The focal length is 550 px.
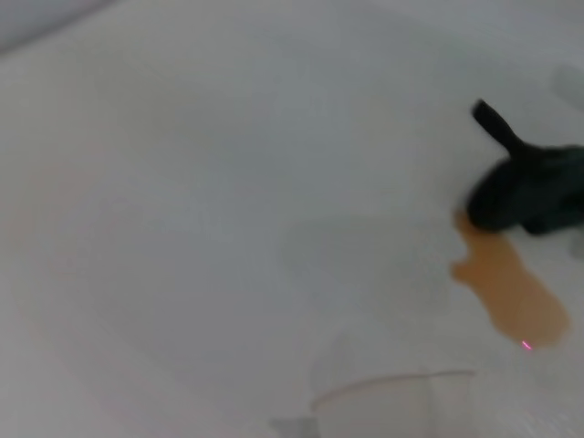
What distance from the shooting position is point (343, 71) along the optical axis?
406mm

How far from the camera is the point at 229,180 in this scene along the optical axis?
327mm

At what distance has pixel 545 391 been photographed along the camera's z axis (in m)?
0.267

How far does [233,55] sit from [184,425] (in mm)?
263

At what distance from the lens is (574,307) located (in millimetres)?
300

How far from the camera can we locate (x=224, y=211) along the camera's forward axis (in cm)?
31.2

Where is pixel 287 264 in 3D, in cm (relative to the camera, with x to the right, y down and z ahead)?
(0.1, 2.3, 29.5)

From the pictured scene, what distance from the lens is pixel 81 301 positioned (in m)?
0.268

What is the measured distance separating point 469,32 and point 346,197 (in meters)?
0.223

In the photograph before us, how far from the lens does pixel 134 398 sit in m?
0.243

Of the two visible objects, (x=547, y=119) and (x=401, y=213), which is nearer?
(x=401, y=213)

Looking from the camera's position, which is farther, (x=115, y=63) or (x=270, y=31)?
(x=270, y=31)

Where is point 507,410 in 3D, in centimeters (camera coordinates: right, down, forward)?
(10.2, 8.7, 25.9)

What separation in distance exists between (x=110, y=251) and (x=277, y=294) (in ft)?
0.291

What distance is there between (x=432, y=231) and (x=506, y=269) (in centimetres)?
4.5

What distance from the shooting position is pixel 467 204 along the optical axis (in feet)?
1.029

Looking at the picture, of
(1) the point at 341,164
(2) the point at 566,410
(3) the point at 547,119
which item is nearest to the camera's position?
(2) the point at 566,410

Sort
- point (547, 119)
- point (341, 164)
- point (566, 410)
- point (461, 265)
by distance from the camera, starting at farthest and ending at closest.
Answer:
point (547, 119) → point (341, 164) → point (461, 265) → point (566, 410)

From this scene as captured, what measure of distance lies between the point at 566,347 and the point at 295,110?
21.3 cm

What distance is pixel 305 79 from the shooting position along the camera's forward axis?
0.394 meters

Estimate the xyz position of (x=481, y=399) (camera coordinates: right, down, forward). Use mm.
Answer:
(91, 83, 261)

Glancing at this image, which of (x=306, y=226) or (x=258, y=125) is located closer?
(x=306, y=226)

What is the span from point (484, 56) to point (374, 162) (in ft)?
0.537
